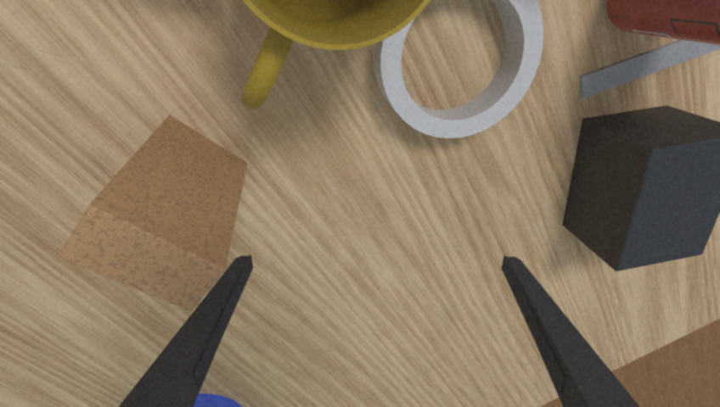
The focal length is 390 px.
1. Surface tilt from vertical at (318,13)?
90 degrees
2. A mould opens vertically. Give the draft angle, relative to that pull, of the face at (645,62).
90 degrees
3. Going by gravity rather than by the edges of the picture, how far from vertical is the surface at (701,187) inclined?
90 degrees
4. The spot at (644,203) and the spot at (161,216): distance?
284 mm
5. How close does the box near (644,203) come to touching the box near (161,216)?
246 mm
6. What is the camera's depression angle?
60 degrees
